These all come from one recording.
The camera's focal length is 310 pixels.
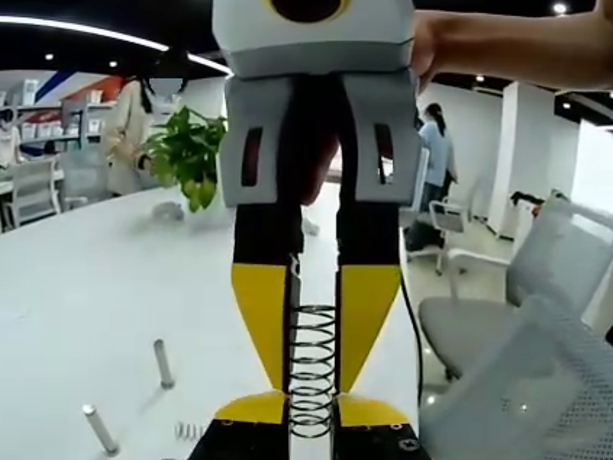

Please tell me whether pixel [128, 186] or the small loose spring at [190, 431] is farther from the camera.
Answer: Pixel [128, 186].
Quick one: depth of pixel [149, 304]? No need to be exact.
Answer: About 0.4 m.
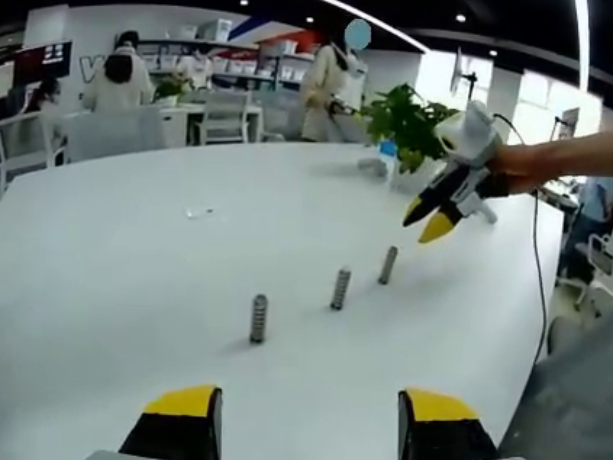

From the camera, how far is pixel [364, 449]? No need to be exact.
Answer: About 0.2 m.
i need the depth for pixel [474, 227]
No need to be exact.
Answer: About 0.7 m.
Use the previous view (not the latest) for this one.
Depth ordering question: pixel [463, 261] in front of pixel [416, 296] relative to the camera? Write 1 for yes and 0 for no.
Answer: 1
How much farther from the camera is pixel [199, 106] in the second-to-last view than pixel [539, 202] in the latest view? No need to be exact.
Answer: 4.1 m.
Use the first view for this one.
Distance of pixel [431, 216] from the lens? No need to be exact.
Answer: About 2.6 m.
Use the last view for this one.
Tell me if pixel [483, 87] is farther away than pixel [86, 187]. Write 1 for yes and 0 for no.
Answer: 1
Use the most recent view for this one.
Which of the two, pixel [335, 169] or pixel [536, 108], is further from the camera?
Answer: Pixel [536, 108].
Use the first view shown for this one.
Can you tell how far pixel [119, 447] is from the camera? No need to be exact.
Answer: About 0.2 m.
